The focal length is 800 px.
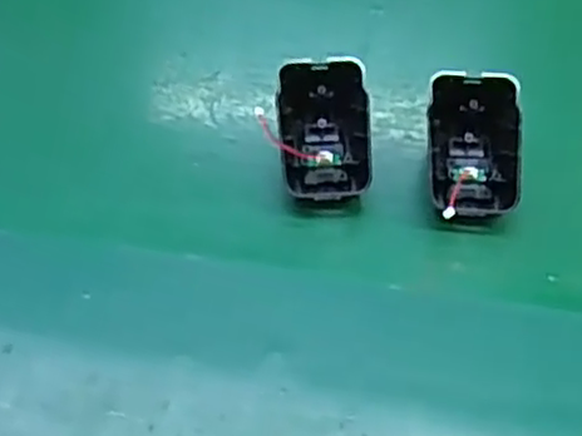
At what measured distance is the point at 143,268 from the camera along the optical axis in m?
0.363

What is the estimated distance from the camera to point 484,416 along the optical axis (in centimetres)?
32.3

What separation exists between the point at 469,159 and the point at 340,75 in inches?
3.01

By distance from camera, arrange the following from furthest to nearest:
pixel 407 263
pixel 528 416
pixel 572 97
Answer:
pixel 572 97 → pixel 407 263 → pixel 528 416

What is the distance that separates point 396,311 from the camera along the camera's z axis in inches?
13.82

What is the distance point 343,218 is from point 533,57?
0.707 metres

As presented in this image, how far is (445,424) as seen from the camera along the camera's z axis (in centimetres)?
32.1

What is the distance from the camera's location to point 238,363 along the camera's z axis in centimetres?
33.6

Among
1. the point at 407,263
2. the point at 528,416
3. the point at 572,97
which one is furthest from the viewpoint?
the point at 572,97

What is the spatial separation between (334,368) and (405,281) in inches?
2.23

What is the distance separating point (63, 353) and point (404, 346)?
144 millimetres

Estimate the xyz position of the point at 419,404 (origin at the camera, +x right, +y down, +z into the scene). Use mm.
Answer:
(52, 76, 324)

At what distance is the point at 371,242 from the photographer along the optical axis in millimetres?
380

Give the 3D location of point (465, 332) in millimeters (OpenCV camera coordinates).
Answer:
(76, 50, 345)

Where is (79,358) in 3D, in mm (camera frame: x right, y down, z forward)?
(-89, 59, 339)

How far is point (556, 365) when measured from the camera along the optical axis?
0.338 metres

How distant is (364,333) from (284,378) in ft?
0.132

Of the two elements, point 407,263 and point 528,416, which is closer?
point 528,416

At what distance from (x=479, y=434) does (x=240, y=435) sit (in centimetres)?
9.6

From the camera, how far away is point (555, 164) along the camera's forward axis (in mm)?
1043

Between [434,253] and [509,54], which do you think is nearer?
[434,253]

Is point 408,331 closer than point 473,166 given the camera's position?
Yes

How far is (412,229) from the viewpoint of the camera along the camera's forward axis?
0.385 metres
